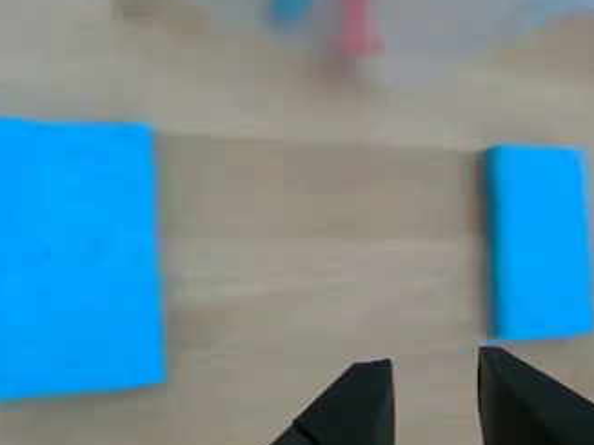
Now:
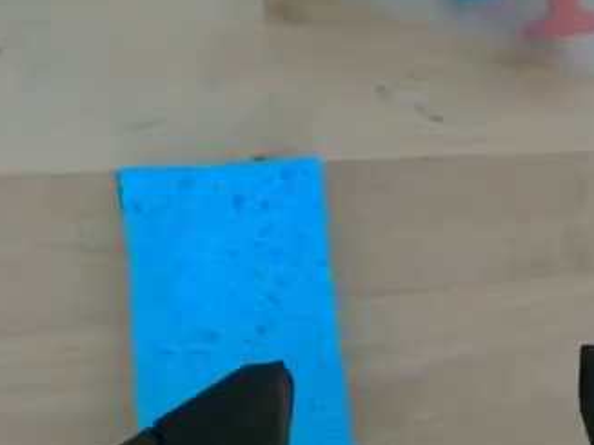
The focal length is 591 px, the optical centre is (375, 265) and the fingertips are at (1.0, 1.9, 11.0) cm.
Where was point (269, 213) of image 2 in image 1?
[106, 166]
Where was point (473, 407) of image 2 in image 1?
[274, 334]
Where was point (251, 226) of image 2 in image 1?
[90, 174]
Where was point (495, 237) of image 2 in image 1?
[298, 204]
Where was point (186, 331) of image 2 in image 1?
[28, 253]
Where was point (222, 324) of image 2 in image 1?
[60, 250]
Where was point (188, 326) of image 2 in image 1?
[30, 249]
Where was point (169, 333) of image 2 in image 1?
[13, 254]
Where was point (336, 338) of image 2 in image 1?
[156, 267]
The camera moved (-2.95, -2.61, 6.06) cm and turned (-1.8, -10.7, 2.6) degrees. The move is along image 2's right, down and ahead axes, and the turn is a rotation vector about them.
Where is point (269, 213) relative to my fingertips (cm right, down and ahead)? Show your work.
In image 1: (106, 166)
Lens distortion: small
Without the rotation = (106, 166) rotated by (1.8, 10.7, -2.6) degrees = (225, 163)
Disparity in y = 163 - 213 = -50 px
Pixels from centre = 163 - 265 = -102 px
Depth = (focal length · move down - pixels from centre · move ahead) / disparity = (591 · (-2.61) - (-102) · 6.06) / (-50) = (-1542.51 - (-618.12)) / (-50) = -924.39 / (-50) = 18.5 cm
Right of the camera = (x - centre x) · depth / focal length = (269 - 375) · 18.5 / 591 = -3.3 cm
Down from the camera = (y - centre y) · depth / focal length = (213 - 265) · 18.5 / 591 = -1.6 cm
Offset = (right, down, depth) - fingertips = (-3.3, -1.6, 18.5) - (1.0, 1.9, 11.0) = (-4.3, -3.5, 7.5) cm
Would the fingertips close on that exact spot? no
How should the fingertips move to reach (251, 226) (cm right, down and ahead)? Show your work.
In image 1: (90, 174)
Lens distortion: small
Without the rotation = (90, 174) rotated by (1.8, 10.7, -2.6) degrees = (211, 172)
Disparity in y = 172 - 226 = -54 px
Pixels from centre = 172 - 265 = -93 px
Depth = (focal length · move down - pixels from centre · move ahead) / disparity = (591 · (-2.61) - (-93) · 6.06) / (-54) = (-1542.51 - (-563.58)) / (-54) = -978.93 / (-54) = 18.1 cm
Right of the camera = (x - centre x) · depth / focal length = (251 - 375) · 18.1 / 591 = -3.8 cm
Down from the camera = (y - centre y) · depth / focal length = (226 - 265) · 18.1 / 591 = -1.2 cm
Offset = (right, down, depth) - fingertips = (-3.8, -1.2, 18.1) - (1.0, 1.9, 11.0) = (-4.8, -3.1, 7.1) cm
Would the fingertips close on that exact spot? no
